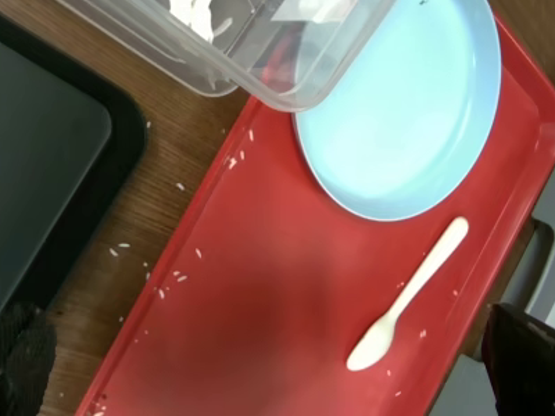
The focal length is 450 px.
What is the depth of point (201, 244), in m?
0.280
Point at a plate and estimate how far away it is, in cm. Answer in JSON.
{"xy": [393, 136], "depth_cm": 33.1}
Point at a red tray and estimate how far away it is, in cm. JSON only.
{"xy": [235, 341], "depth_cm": 30.7}
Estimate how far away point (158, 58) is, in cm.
24.6
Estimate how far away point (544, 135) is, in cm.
41.7
